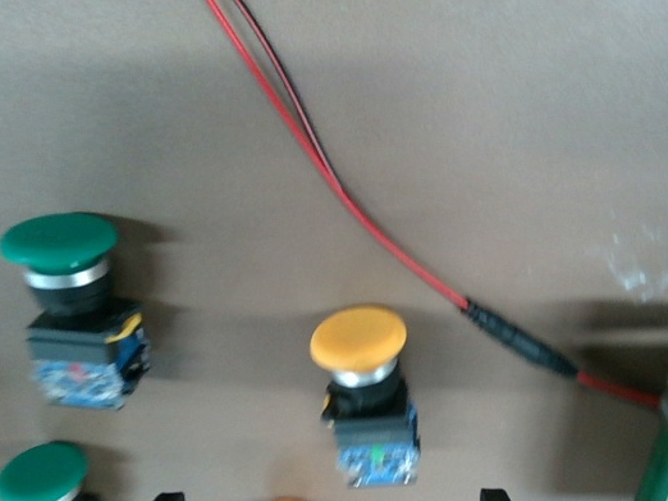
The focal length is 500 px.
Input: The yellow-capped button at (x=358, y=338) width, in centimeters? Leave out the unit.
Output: 3.8
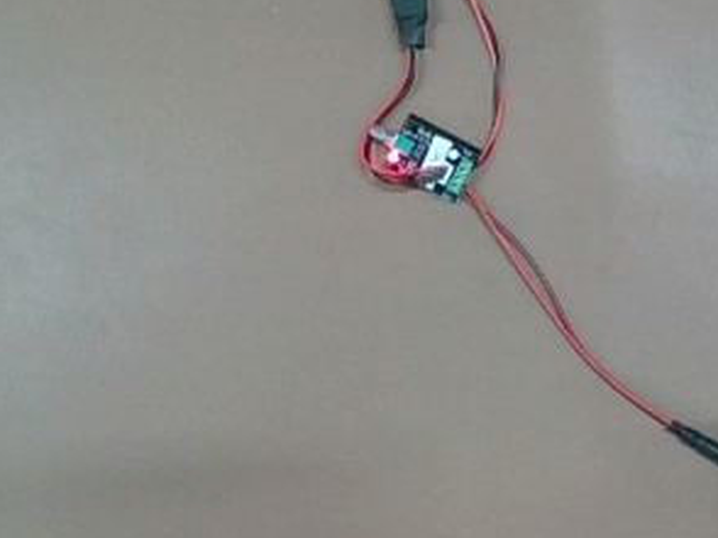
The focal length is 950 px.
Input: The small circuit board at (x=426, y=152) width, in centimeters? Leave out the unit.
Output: 3.4
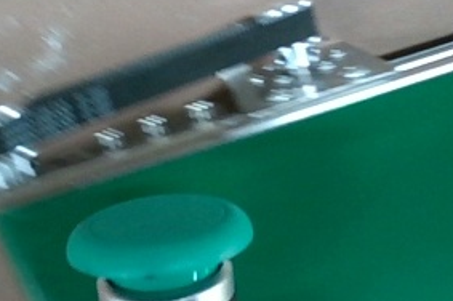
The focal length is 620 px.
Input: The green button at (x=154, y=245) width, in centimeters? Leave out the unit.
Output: 3.7
